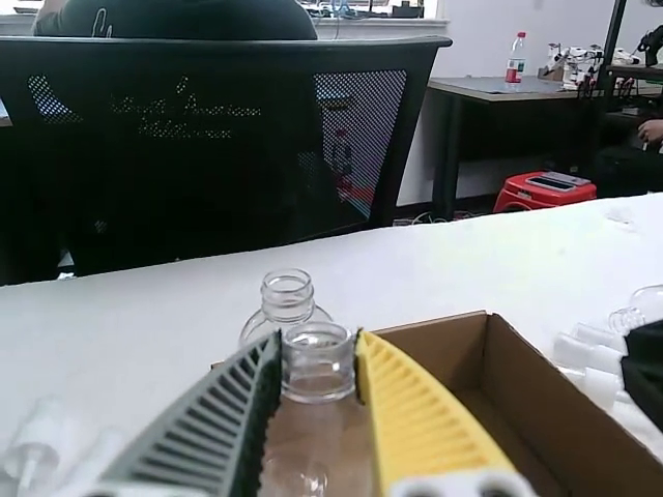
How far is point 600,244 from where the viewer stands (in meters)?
0.413

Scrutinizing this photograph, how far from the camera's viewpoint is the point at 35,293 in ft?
1.157

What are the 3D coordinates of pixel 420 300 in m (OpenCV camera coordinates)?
(0.071, 0.041, 0.339)

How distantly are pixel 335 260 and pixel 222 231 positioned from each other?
226 millimetres

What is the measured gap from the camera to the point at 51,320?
1.070 feet

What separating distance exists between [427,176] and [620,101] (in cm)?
71.7

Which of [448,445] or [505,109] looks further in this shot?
[505,109]

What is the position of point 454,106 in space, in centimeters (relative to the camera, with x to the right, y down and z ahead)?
(50.0, -52.1, 178.7)

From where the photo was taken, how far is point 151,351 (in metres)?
0.304

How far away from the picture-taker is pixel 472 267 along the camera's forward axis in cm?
37.7

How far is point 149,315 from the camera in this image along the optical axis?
12.99 inches

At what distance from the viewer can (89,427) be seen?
257 millimetres

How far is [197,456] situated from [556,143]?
217.7cm

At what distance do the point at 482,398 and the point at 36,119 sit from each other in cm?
46.4

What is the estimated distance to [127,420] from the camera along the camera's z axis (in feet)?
0.860

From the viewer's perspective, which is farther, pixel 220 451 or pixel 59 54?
pixel 59 54

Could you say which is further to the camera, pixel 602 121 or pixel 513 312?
pixel 602 121
